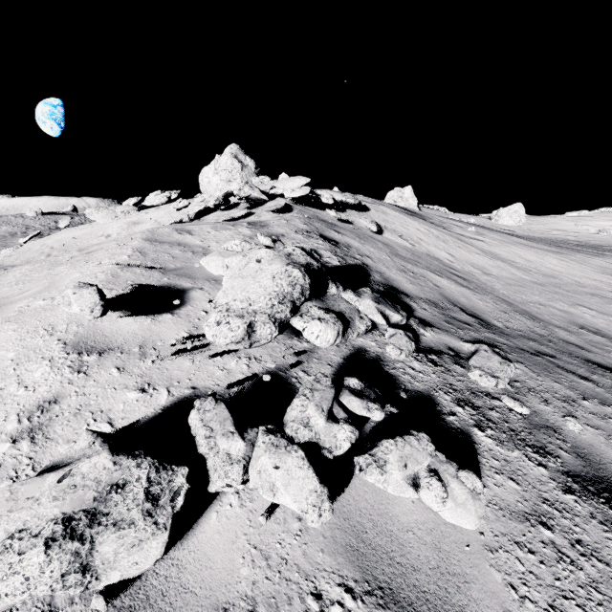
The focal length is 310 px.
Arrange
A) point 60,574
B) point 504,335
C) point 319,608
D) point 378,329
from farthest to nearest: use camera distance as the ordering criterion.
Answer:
point 504,335, point 378,329, point 319,608, point 60,574

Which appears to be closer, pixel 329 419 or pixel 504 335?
pixel 329 419

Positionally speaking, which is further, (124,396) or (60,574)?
(124,396)

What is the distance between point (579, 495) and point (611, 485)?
49cm

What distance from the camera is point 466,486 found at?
2.33 m

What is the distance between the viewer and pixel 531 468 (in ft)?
9.53

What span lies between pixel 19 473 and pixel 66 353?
1278 millimetres

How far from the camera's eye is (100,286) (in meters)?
4.23

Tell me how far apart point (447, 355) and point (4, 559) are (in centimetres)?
458

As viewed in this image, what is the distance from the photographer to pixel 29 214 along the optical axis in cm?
6794

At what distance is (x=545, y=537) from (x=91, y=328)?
467cm

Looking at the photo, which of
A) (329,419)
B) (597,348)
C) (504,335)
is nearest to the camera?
(329,419)

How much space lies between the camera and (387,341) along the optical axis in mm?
4016

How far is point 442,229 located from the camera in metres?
16.7

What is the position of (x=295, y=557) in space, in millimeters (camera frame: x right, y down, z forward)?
(-64, 1597, 1939)

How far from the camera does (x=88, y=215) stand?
16.0 metres

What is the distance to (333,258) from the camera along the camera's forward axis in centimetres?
680

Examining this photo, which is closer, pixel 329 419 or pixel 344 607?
pixel 344 607

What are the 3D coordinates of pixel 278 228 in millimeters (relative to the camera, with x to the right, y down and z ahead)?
(-726, -2075, 8148)

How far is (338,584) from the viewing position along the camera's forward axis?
1.86 m

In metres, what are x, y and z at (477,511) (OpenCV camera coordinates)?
(1.24, 1.48, 2.21)

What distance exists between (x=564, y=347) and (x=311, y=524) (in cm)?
688

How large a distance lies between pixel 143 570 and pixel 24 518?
69 centimetres
